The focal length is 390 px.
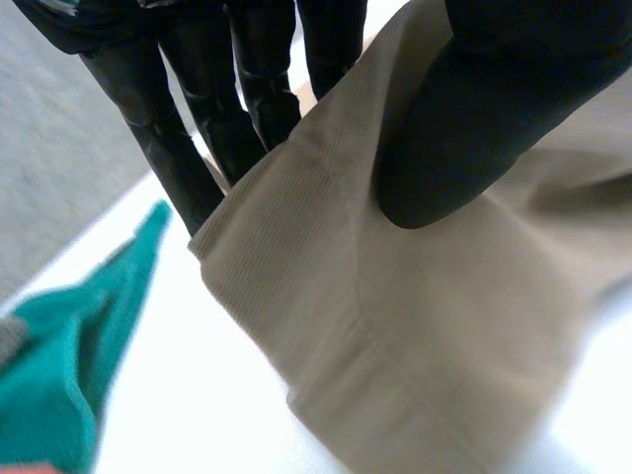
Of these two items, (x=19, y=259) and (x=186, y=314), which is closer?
(x=186, y=314)

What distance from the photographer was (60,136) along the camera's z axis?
528mm

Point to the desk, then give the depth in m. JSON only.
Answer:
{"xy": [197, 365], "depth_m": 0.251}

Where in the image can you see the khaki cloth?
(375, 325)

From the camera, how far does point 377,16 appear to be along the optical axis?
549 millimetres

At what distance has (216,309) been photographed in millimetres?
279

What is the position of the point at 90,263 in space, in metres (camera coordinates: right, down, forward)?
(-0.279, 0.028, 0.475)

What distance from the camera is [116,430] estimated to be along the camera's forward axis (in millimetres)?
247

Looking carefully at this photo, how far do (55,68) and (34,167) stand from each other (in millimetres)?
134

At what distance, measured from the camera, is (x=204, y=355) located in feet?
0.83

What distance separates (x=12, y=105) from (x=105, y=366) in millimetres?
409

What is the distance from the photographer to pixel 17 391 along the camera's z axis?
24.3cm

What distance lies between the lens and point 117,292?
326mm

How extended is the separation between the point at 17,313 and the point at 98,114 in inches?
12.11

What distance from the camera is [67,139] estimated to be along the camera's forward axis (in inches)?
21.00

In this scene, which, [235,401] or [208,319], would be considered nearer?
[235,401]

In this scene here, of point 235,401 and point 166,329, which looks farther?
point 166,329

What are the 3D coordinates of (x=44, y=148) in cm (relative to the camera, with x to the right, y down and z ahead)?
(-36.9, -12.5, 52.1)
